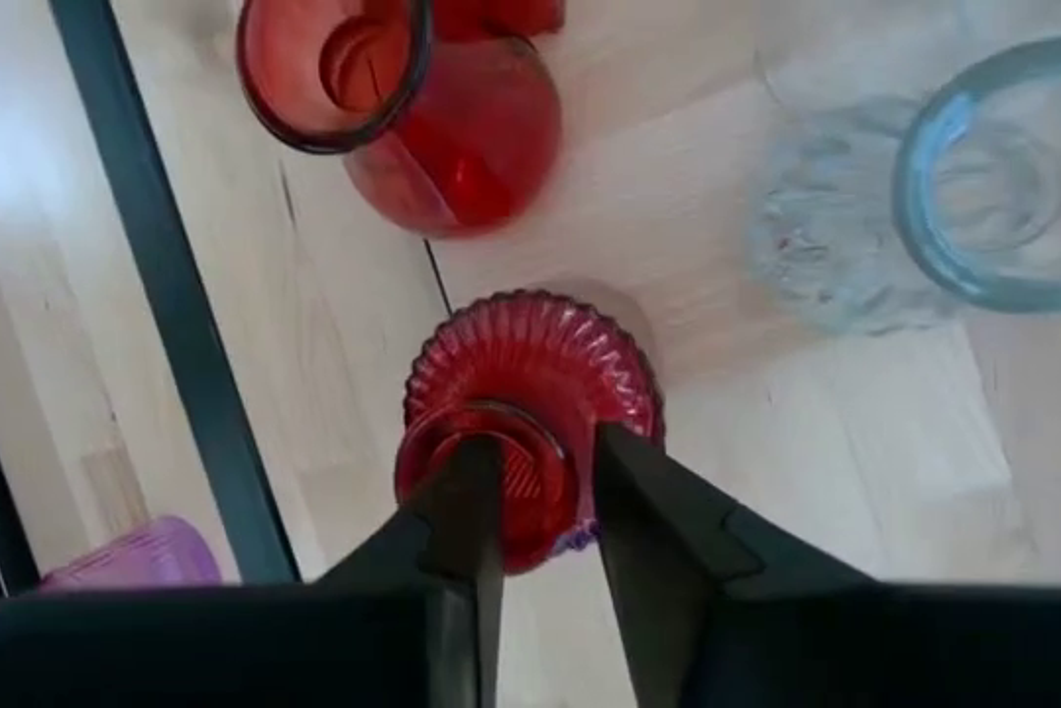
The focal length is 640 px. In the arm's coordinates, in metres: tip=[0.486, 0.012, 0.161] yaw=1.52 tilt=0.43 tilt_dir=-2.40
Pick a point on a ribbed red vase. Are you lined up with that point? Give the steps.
Ribbed red vase: pixel (525, 374)
Spot straight below the gripper: (538, 459)
Gap right in the image ≈ -0.007 m
Gap up in the image ≈ 0.013 m
Image right, in the arm's axes = (cos(yaw), sin(yaw)) = (cos(1.52), sin(1.52)) = (0.051, 0.999)
Image up, in the arm's axes = (-sin(yaw), cos(yaw)) = (-0.999, 0.051)
Move = gap right × image right + gap up × image up = -0.007 × (0.051, 0.999) + 0.013 × (-0.999, 0.051) = (-0.013, -0.006) m
New position = tip + move = (0.486, 0.012) + (-0.013, -0.006) = (0.473, 0.006) m
Distance to move = √((-0.013)² + (-0.006)²) = 0.014 m
Lined up (within 0.02 m)? 0.014 < 0.02, so yes
